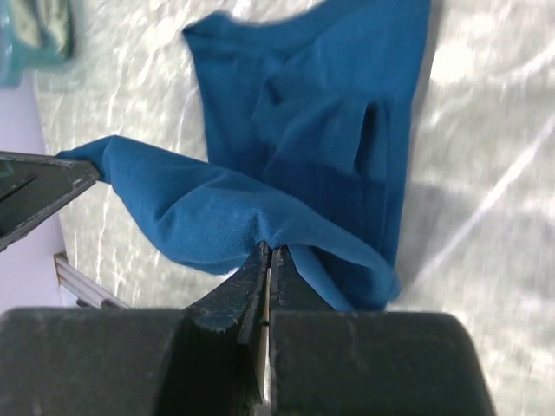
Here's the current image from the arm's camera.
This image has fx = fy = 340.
Tell me how far into the scene the spot at x=482, y=380 sits, measured from the camera. (in inches) Answer in JSON.
Answer:
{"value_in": 1.2}
Which one is closer up, the spot at x=27, y=125 or the spot at x=258, y=55? Answer in JSON.
Answer:
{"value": "spot at x=258, y=55"}
Is the spot at x=147, y=388 less than 2 inches away from where the picture was taken? Answer in JSON.
Answer:
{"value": true}
Guess how far the spot at x=243, y=103 is from the lens. (in inches) Answer in JSON.
Answer:
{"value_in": 12.3}
How far is it from the spot at x=235, y=381 over to the spot at x=482, y=380 (inches)? Answer in JSON.
Answer:
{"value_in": 1.7}
Depth of the spot at x=235, y=381 from the viewer (inches)? Answer in JSON.
Answer:
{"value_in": 2.4}
